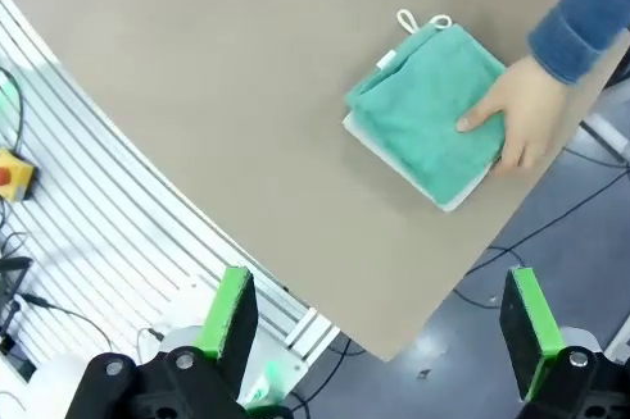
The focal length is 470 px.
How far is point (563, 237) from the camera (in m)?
1.48
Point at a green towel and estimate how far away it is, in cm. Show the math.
Position in the image: (408, 104)
Endpoints: (393, 58), (494, 158)
Size in the image = √((494 - 393)² + (158 - 58)²) = 142 px
Real size ≈ 17.4 cm
Distance from the camera = focal length × real size / size in the image = 470 × 17.4 / 142 = 57.6 cm
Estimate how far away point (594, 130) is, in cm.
150.1
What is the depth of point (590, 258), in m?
1.48
